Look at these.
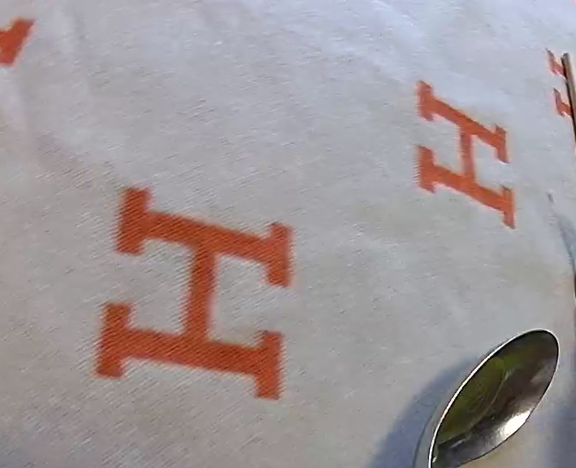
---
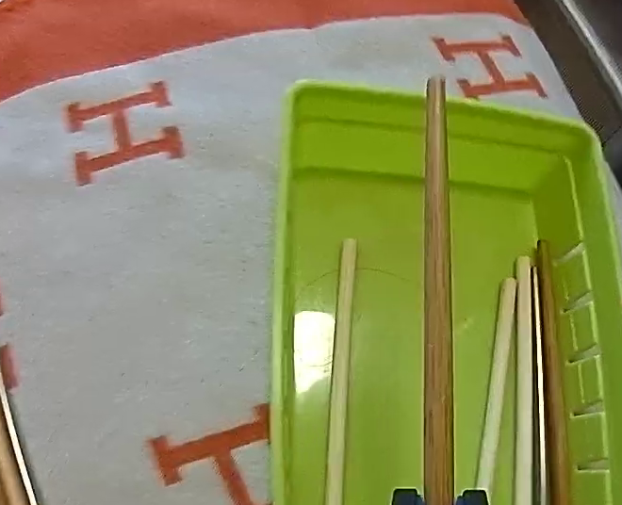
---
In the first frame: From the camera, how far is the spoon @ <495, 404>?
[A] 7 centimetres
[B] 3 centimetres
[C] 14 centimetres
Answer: [C]
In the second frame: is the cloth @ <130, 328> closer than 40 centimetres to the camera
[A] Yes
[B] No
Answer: [A]
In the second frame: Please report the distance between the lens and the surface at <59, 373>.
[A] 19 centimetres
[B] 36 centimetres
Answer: [A]
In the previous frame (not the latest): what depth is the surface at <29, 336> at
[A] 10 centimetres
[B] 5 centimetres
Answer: [A]
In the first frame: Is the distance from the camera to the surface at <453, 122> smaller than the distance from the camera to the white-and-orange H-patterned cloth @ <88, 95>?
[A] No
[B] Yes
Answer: [A]
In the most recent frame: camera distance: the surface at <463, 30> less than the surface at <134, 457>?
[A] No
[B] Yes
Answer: [A]
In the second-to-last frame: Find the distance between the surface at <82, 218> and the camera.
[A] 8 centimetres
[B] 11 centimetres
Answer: [B]
